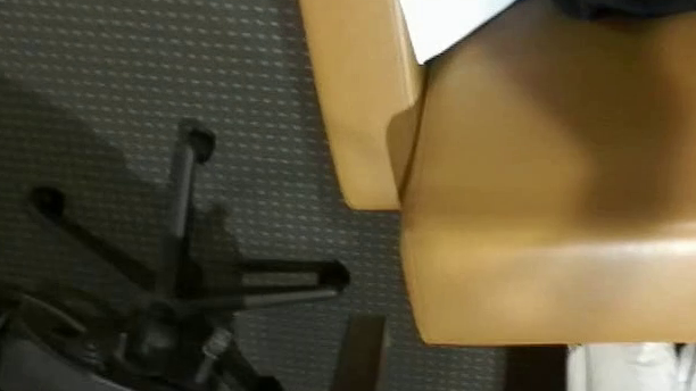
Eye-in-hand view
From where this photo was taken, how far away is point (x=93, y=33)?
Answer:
About 1.58 metres from the camera.
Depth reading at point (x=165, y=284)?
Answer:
Estimated at 1.68 metres.
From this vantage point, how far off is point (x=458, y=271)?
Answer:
Depth: 0.72 metres.
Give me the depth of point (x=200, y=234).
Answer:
Roughly 1.73 metres.
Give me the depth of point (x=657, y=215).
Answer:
I'd say 0.66 metres.
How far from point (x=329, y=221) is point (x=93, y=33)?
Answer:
0.53 metres or so.
